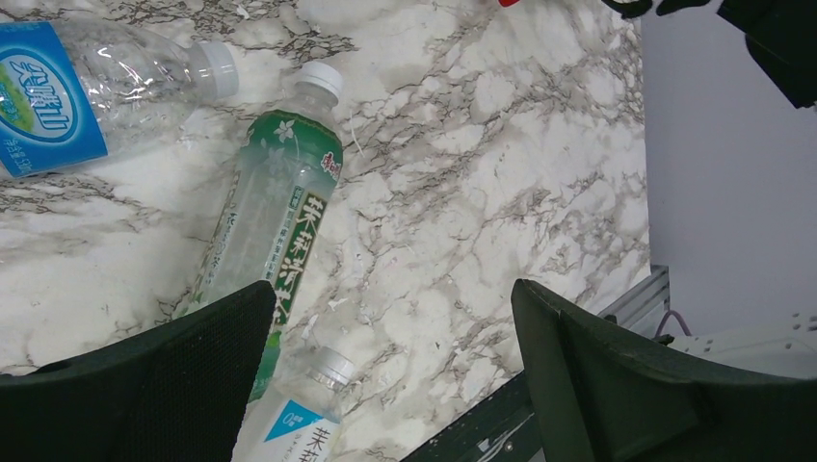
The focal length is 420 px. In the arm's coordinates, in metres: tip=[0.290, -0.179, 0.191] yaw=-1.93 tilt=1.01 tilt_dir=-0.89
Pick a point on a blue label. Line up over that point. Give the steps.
Blue label: pixel (52, 140)
Spot straight below the gripper: (268, 259)
Error right in the picture ≈ -0.095 m
Error up in the picture ≈ 0.059 m
Picture right, in the arm's axes = (cos(yaw), sin(yaw)) = (cos(-1.93), sin(-1.93)) = (-0.352, -0.936)
Picture up, in the arm's axes = (-sin(yaw), cos(yaw)) = (0.936, -0.352)
Move = error right * picture right + error up * picture up = -0.095 * (-0.352, -0.936) + 0.059 * (0.936, -0.352) = (0.089, 0.068) m
Target = tip + move = (0.290, -0.179) + (0.089, 0.068) = (0.379, -0.111) m
Distance to move = sqrt(0.089^2 + 0.068^2) = 0.112 m
Already lined up (within 0.02 m)? 0.112 >= 0.02, so no
